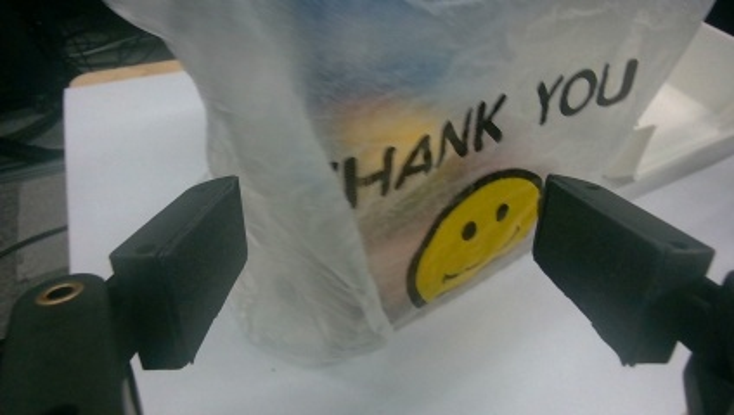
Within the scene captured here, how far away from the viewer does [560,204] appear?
94 mm

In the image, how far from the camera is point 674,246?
0.070 m

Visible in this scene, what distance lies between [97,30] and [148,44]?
246 millimetres

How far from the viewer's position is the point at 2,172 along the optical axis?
4.041ft

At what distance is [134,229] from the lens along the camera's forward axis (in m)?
0.295

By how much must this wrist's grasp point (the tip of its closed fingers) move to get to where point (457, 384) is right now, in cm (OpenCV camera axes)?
(5.0, 11.5, 13.5)

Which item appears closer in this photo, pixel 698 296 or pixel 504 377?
pixel 698 296

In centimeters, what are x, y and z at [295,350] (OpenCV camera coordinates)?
(-4.8, 9.4, 24.7)

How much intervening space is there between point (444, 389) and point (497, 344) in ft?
0.176

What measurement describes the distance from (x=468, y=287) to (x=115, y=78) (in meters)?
0.452

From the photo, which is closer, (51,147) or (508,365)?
(508,365)

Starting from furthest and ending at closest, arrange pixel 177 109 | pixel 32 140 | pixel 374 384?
pixel 32 140 > pixel 177 109 > pixel 374 384

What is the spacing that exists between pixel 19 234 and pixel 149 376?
1.244 m

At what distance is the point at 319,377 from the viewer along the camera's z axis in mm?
240

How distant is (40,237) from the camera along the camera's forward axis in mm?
1091

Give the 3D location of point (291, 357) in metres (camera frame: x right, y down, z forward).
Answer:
(-0.050, 0.098, 0.246)

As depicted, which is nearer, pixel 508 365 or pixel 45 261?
pixel 508 365

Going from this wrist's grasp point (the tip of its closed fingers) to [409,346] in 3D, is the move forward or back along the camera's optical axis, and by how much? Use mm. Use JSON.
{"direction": "forward", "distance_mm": 148}

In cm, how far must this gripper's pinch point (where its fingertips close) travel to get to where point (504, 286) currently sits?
22.2

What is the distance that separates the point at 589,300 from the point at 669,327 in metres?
0.016

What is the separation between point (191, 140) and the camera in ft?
1.193

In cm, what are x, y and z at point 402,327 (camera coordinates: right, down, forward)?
(2.5, 8.5, 26.7)

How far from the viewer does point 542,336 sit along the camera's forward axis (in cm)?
27.6

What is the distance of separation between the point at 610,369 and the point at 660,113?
1.186 feet

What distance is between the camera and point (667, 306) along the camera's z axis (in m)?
0.073

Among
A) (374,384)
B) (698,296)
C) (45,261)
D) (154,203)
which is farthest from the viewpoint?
(45,261)

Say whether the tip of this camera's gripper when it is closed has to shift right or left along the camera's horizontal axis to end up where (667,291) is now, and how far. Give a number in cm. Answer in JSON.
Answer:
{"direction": "right", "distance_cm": 4.8}
